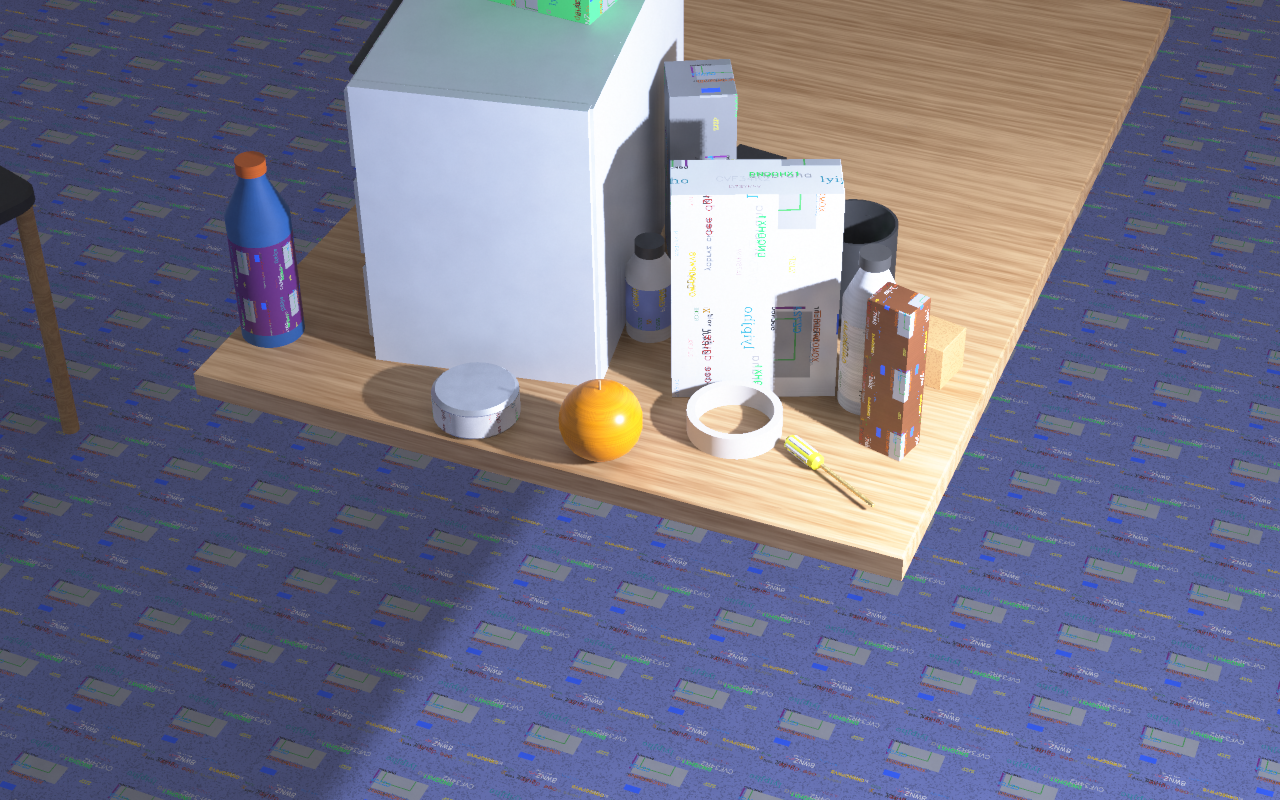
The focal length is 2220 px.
What's the depth to the box @ [894, 370] in m?
2.03 m

How far is the spot at [627, 296] away from the bottle @ [263, 257] in m?
0.36 m

For this image, determine the depth of the bottle @ [263, 257]. Answer in m.
2.18 m

How far does the box @ [894, 370] sit from the spot at [763, 466] in m?
0.16 m

Tell me which of the spot at [470, 474] and the screwdriver @ [816, 461] sits nearer to the lens.
the screwdriver @ [816, 461]

Determine whether the spot at [1128, 27] is positioned farther from the camera than the spot at [627, 296].
yes

Which lies at the greater depth: the spot at [60, 555] or the spot at [800, 354]?
the spot at [60, 555]

What is the depth value of the spot at [763, 466] in m?
2.09 m

